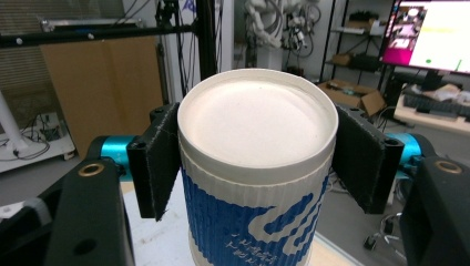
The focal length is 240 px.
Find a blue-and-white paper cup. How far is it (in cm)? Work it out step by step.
Pixel: (258, 116)
Endpoints: (183, 167), (328, 167)
Span in the image = 328 − 183 = 145 px
True span ≈ 5.3 cm
Distance from the camera = focal length × true span / span in the image = 240 × 5.3 / 145 = 8.8 cm
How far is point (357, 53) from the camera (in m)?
2.83
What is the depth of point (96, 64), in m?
1.68
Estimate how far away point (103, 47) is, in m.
1.66
